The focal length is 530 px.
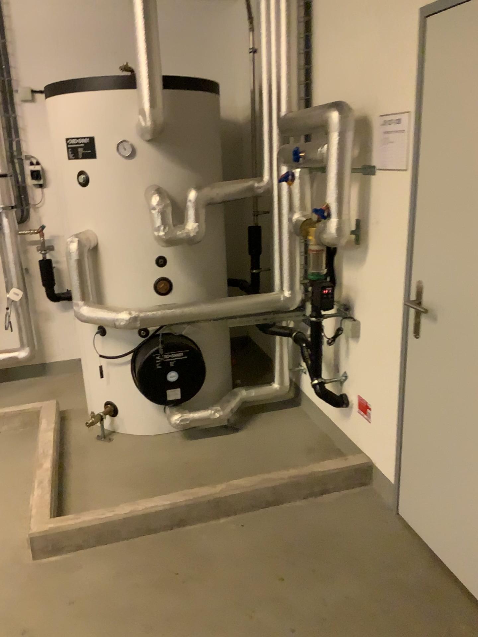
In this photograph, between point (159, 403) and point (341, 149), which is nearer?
point (341, 149)

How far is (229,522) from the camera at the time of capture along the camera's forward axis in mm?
2357

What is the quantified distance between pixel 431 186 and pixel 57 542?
2.04 meters

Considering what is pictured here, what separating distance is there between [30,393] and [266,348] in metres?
1.75

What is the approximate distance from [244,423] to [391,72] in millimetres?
2073

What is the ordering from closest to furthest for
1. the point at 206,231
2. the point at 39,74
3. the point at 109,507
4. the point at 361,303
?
the point at 109,507 → the point at 361,303 → the point at 206,231 → the point at 39,74

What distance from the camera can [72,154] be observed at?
2820 millimetres

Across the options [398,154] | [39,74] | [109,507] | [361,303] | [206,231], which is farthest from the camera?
[39,74]

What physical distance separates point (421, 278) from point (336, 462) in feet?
3.41

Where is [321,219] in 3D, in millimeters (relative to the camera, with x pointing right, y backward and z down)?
(365, -2328, -406)

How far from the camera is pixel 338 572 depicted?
2.06 meters

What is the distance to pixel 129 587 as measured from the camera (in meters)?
2.03

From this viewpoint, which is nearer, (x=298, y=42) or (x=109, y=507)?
(x=109, y=507)

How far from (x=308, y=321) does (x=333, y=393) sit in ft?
1.41

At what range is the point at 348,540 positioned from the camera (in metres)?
2.23

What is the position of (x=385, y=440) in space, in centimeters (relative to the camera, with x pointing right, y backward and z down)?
(69, -248, 60)

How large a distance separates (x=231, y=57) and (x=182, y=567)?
3281mm

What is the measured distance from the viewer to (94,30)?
350 centimetres

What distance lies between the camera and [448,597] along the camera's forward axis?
1.94 metres

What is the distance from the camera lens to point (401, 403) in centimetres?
226

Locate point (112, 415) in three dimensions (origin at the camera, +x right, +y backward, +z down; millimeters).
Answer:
(-757, -3191, 626)

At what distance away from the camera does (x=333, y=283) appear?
255cm

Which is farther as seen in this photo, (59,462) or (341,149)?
(59,462)
